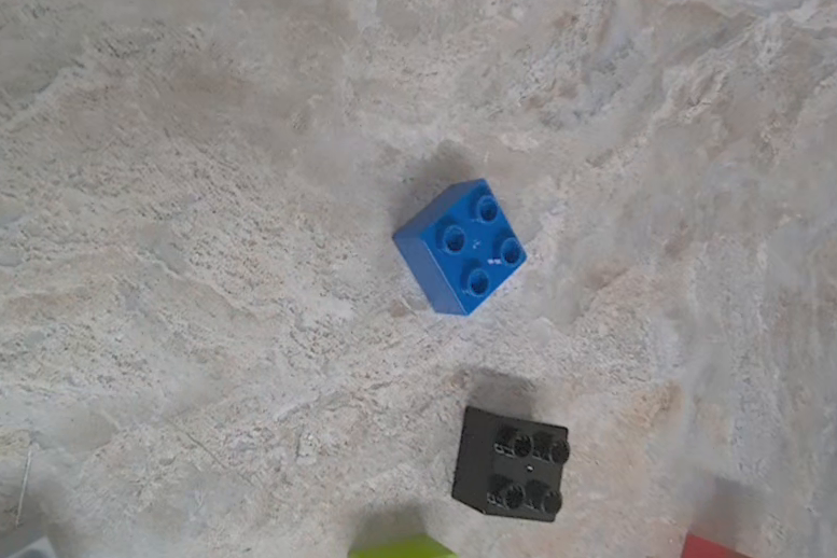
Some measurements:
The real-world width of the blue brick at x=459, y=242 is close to 1.4 inches.
